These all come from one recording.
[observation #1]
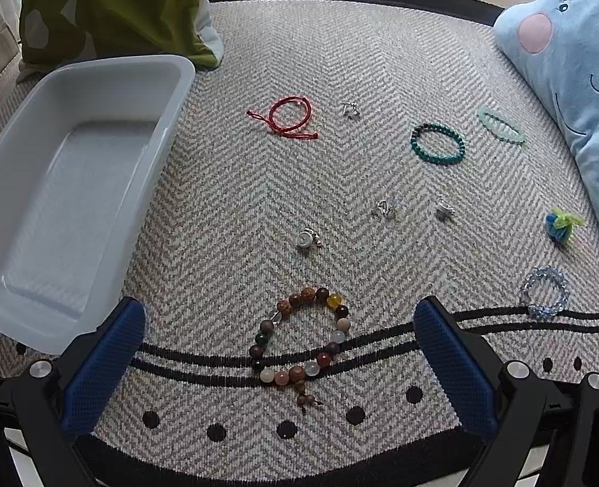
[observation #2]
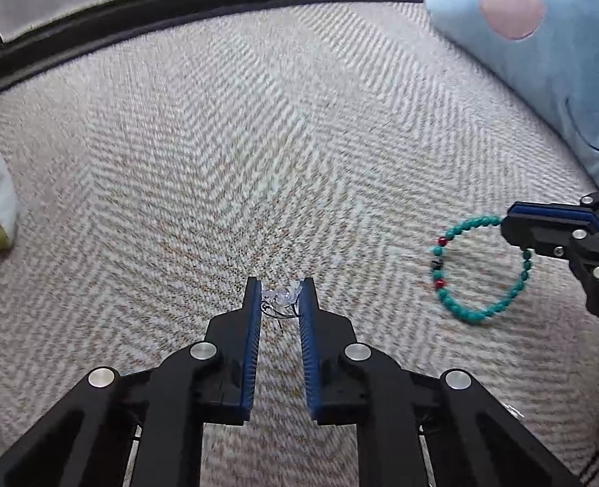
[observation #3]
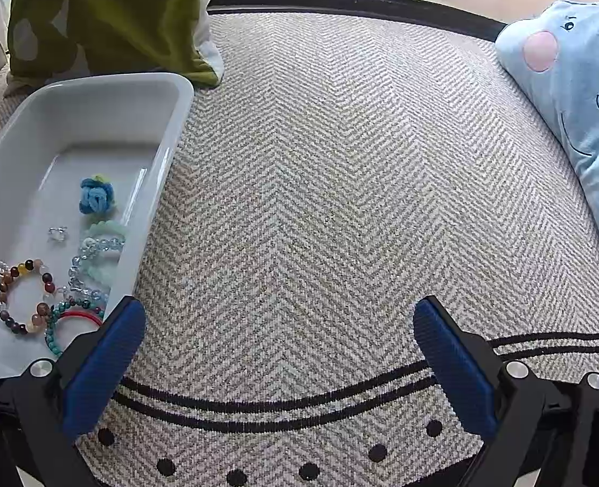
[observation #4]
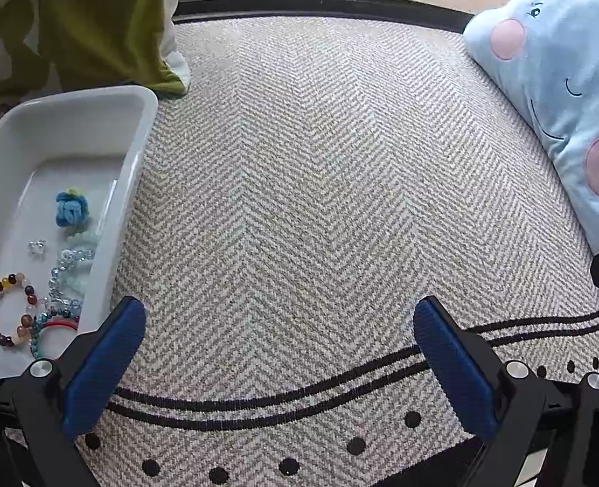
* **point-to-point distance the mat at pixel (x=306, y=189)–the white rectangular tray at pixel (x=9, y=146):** 33.3 cm
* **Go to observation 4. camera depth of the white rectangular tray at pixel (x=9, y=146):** 25.0 cm
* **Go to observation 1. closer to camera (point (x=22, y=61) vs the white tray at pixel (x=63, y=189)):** the white tray at pixel (x=63, y=189)
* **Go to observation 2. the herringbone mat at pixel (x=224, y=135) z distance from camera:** 21.2 cm
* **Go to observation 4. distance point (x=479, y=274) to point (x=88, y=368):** 30.3 cm
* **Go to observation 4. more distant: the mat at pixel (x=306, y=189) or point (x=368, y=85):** point (x=368, y=85)
